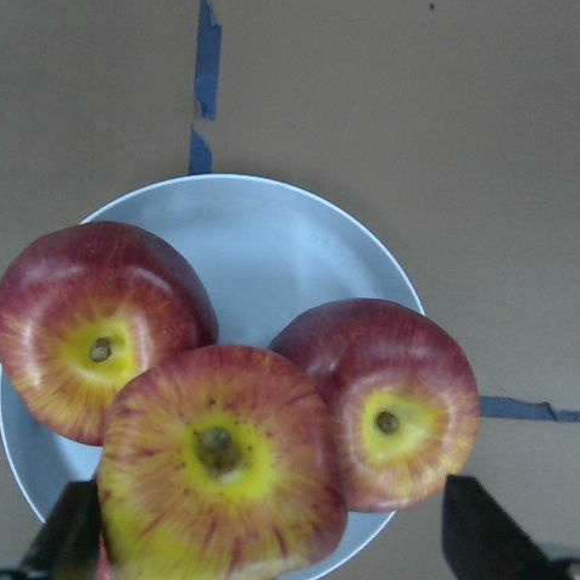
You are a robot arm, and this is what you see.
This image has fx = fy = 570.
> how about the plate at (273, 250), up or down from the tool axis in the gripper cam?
up
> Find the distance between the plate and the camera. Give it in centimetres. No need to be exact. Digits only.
24
